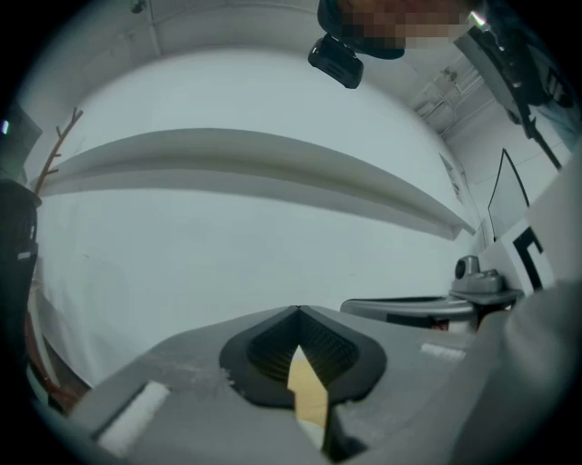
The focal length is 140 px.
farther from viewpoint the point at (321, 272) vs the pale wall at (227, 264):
point at (321, 272)
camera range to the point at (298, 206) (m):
0.523
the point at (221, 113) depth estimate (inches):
13.9
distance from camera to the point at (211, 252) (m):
0.412
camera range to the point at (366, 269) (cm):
54.5
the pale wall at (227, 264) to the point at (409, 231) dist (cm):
96.5
